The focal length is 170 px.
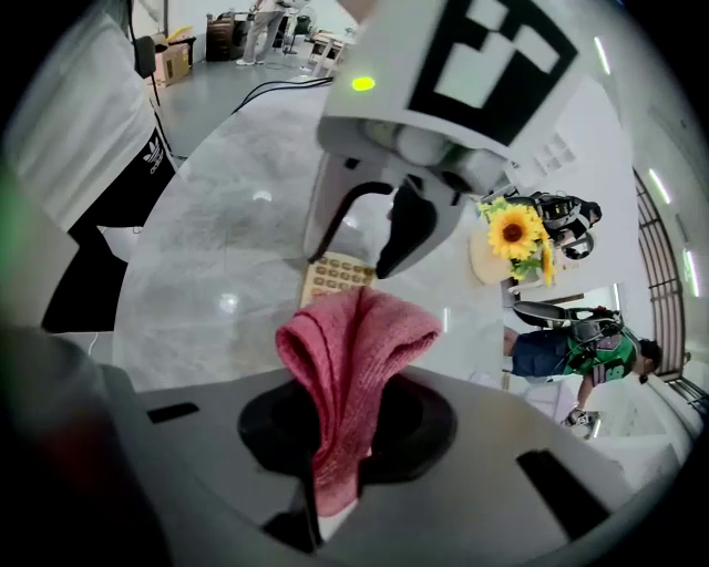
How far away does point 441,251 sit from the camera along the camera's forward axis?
276 millimetres

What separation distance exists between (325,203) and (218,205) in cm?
13.4

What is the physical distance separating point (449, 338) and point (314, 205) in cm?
26.9

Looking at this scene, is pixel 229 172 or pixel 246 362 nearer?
pixel 246 362

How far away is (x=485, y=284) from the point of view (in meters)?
0.33

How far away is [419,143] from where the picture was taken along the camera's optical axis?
0.07 metres

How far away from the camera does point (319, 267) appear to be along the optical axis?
0.16 meters

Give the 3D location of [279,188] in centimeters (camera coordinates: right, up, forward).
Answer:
(-8.8, 10.5, 17.7)

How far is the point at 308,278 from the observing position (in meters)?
0.15

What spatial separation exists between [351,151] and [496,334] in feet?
1.54

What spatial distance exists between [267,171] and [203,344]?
20.4 centimetres

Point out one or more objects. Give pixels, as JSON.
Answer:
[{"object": "folded red cloth", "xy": [349, 356]}]

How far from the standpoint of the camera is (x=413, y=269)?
23.5cm

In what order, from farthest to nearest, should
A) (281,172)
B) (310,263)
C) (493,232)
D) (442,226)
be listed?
(493,232)
(281,172)
(310,263)
(442,226)

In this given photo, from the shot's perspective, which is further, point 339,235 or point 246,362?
point 339,235

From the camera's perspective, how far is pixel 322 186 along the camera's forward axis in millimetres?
98

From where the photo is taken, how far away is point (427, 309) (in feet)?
0.76

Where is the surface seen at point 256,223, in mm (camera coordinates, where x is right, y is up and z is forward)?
(-102, 57, 158)
